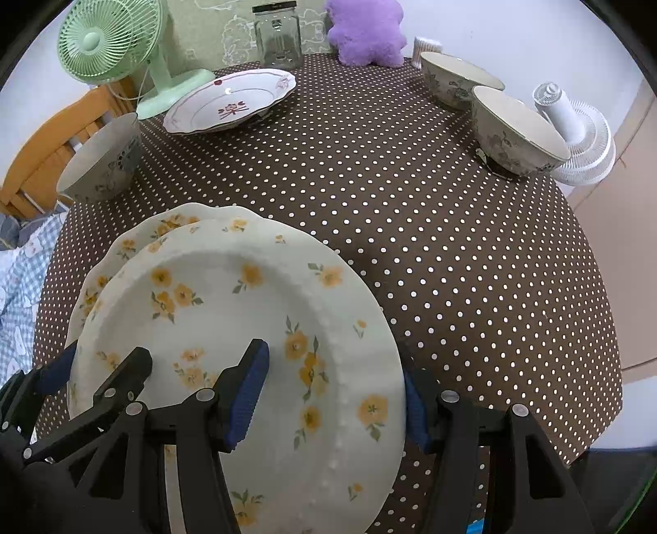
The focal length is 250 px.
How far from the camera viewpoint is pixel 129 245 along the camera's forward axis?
146 mm

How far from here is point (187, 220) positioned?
15.0 centimetres

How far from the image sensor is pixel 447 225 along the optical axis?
0.598 ft

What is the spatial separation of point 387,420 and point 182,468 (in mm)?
69

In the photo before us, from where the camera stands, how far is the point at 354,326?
0.100 m

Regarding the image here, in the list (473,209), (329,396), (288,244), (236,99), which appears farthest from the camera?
(236,99)

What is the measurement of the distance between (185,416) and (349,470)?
5.9cm

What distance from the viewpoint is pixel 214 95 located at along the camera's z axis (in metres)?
0.266

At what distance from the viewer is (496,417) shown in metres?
0.061

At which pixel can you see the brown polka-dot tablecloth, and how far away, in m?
(452, 247), 0.174 m

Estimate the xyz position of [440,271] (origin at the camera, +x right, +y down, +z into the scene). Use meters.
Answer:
(0.081, -0.007, 0.167)

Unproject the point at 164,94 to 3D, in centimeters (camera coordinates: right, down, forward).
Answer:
(-29.6, -33.9, 29.2)

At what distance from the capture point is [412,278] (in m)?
0.165

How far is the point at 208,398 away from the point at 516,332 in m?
0.195

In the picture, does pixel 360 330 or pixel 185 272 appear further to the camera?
pixel 185 272

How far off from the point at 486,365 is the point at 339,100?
32.9 cm

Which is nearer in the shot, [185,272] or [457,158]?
[185,272]

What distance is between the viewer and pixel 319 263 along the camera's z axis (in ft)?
0.384
